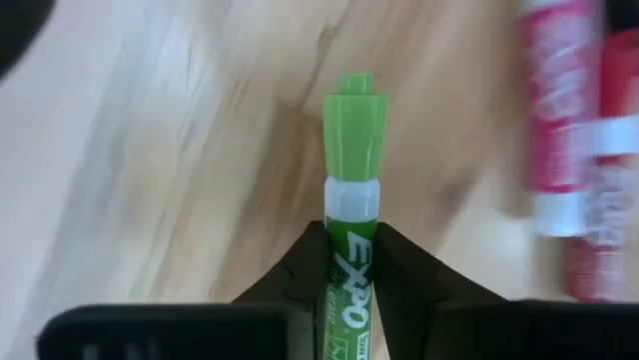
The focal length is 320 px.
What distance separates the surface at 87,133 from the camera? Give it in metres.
0.099 m
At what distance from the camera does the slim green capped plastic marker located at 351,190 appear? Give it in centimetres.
8.5 cm
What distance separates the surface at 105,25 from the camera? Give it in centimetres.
9.3 cm
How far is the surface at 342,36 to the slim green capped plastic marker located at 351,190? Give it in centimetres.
5.3 cm
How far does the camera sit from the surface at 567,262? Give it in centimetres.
13.7 cm
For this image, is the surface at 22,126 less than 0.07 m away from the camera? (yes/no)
no
